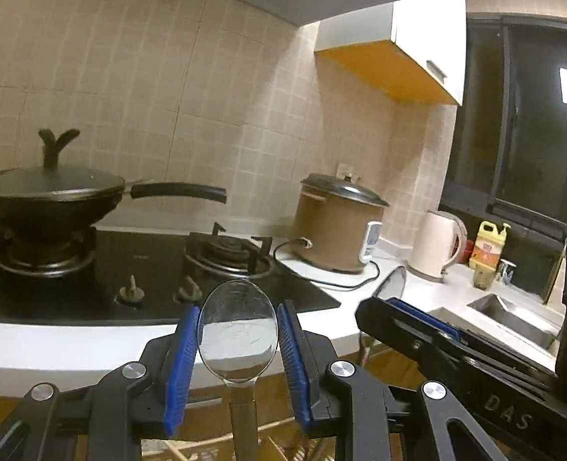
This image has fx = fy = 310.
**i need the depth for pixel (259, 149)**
99.5 centimetres

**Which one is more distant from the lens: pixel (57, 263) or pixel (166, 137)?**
Pixel (166, 137)

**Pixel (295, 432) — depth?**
25.6 centimetres

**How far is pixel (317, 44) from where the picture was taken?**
98.7 centimetres

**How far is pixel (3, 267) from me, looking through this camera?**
36.7 centimetres

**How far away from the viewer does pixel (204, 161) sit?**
89.8 centimetres

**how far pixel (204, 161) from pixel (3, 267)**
64.4 centimetres

